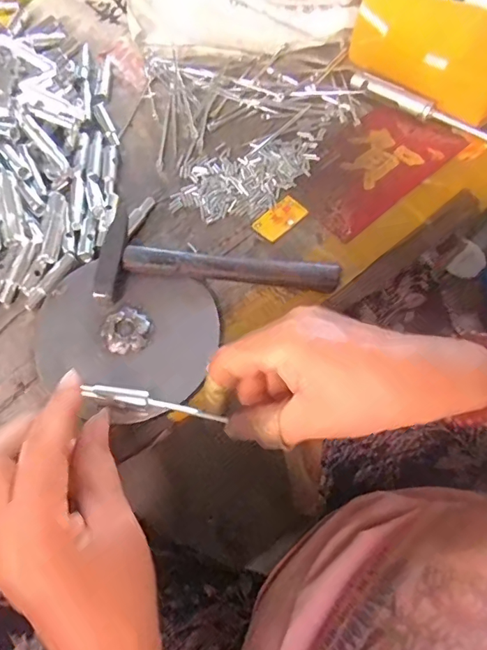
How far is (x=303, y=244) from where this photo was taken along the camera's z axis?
1.191 feet

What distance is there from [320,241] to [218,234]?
8.2cm

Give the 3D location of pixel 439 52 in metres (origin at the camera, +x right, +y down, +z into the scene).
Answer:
(0.164, -0.227, 0.383)

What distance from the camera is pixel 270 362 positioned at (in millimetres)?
255

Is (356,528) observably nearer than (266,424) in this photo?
No

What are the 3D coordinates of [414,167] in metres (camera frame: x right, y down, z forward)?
(0.149, -0.137, 0.398)

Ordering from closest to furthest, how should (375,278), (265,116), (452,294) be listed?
(375,278), (265,116), (452,294)

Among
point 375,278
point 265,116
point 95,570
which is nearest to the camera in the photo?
point 95,570

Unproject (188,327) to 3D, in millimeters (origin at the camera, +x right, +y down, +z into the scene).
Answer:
(-39, 2, 316)

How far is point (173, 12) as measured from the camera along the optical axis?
0.48 meters

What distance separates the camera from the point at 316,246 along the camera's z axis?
1.188ft

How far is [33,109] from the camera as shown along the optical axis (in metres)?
0.37

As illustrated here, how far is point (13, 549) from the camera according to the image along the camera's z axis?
0.651 ft

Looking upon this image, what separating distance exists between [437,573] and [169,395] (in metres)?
0.19

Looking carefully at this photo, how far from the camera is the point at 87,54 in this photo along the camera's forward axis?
17.42 inches

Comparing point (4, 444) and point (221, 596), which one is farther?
point (221, 596)

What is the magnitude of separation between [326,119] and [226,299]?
0.686 ft

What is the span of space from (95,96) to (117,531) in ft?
1.24

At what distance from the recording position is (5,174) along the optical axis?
1.084ft

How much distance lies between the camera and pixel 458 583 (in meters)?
0.26

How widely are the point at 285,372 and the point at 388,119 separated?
0.972ft

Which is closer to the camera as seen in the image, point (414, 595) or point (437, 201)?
point (414, 595)

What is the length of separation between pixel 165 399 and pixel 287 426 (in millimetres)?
82
